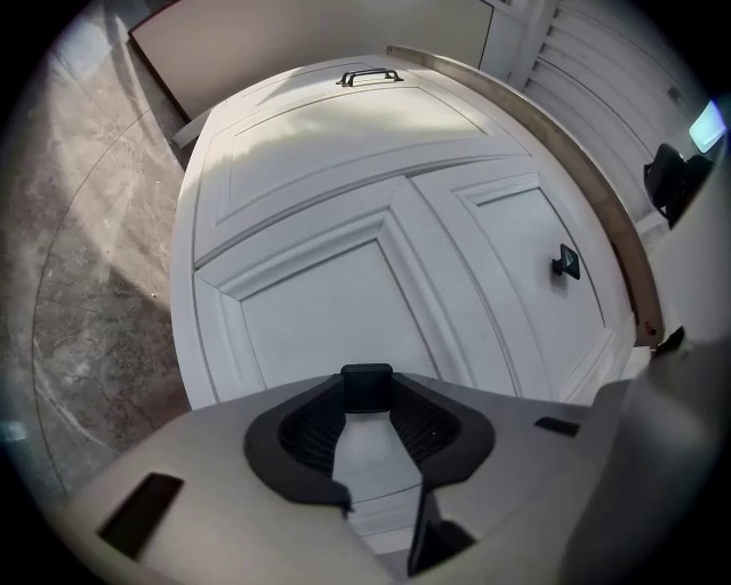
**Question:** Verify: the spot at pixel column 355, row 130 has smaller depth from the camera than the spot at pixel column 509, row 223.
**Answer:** no

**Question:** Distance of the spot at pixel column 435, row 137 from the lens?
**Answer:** approximately 16.6 cm

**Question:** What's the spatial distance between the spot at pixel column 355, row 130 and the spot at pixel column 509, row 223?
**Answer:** approximately 21.5 cm

